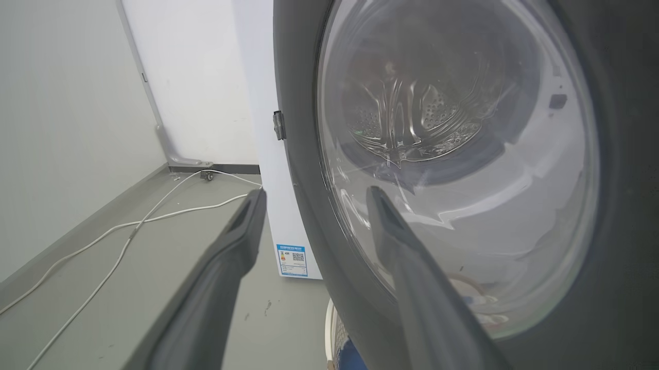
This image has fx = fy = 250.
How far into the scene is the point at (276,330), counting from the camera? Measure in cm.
about 56.7 centimetres
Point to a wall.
(62,103)
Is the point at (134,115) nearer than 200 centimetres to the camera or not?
yes
